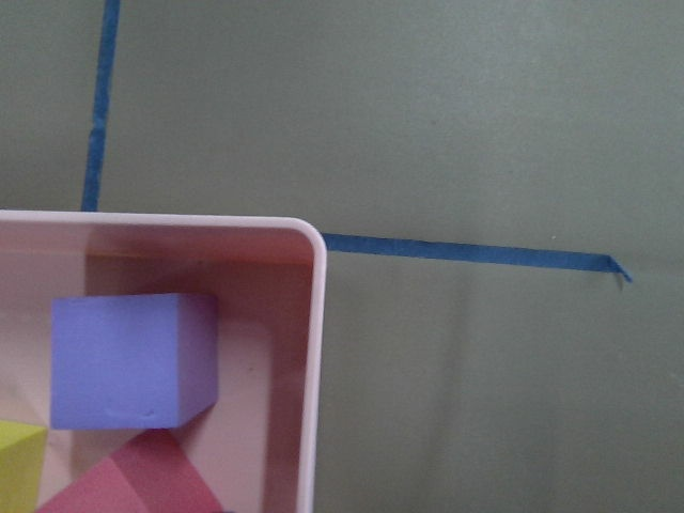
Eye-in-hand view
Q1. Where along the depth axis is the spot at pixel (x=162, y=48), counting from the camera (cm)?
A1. 30.8 cm

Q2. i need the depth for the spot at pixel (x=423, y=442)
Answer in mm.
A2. 281 mm

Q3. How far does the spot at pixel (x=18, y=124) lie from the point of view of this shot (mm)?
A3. 309 mm

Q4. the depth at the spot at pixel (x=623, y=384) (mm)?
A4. 278 mm

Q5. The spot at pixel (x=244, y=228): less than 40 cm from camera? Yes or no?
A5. yes

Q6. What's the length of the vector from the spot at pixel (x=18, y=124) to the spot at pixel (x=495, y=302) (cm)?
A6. 31.2 cm

